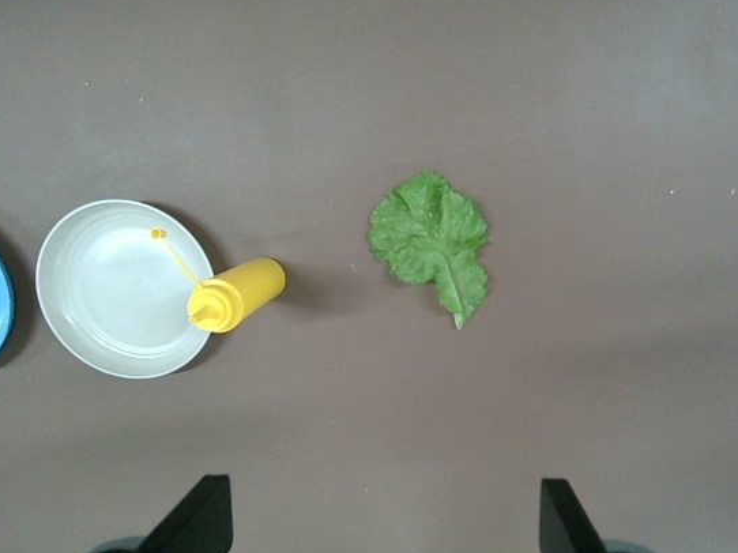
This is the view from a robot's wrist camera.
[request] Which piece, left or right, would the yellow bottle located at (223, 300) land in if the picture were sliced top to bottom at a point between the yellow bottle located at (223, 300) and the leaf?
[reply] left
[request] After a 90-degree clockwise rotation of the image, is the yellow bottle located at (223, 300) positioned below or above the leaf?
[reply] above
